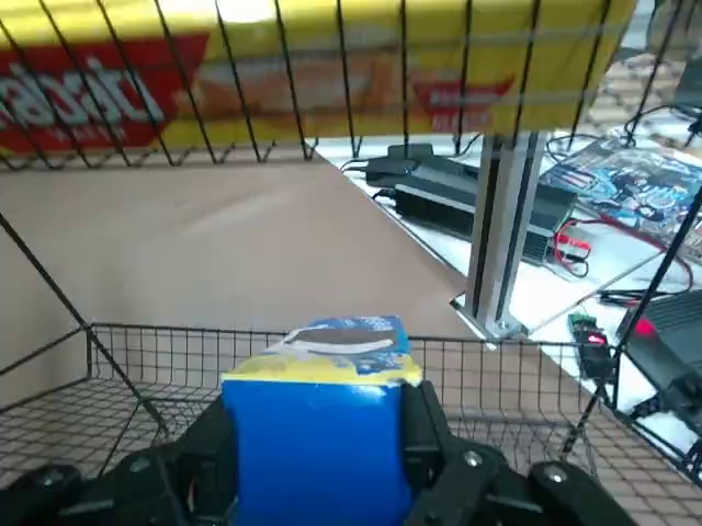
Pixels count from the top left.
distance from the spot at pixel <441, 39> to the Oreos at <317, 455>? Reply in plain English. As the crow flies, the spot at pixel <441, 39> to the Oreos at <317, 455> is 107 millimeters.
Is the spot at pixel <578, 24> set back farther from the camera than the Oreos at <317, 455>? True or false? False.
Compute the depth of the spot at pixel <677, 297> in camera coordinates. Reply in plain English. The distance between the lens and the spot at pixel <677, 297> is 454 millimeters.
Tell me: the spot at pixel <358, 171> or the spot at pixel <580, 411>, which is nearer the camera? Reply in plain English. Measured from the camera, the closer of the spot at pixel <358, 171> and the spot at pixel <580, 411> is the spot at pixel <580, 411>.
